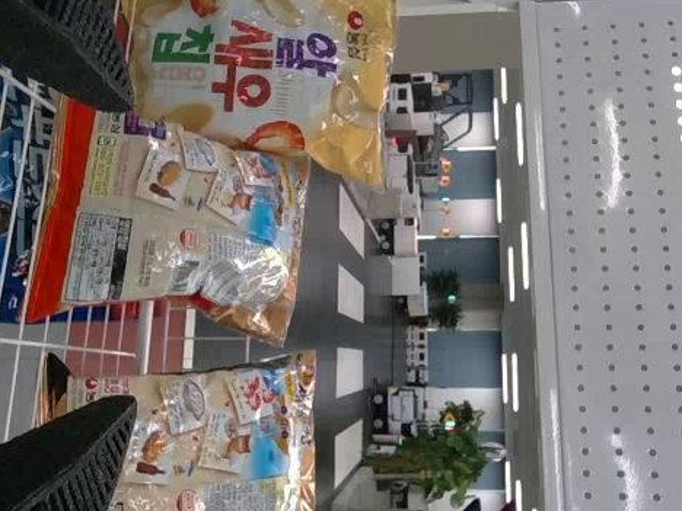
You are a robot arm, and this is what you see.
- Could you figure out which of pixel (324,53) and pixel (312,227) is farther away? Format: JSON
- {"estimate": "pixel (312,227)"}
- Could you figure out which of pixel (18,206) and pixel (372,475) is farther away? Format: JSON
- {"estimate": "pixel (372,475)"}
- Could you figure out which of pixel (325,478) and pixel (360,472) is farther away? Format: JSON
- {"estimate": "pixel (360,472)"}
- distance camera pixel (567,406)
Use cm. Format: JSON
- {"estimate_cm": 45}
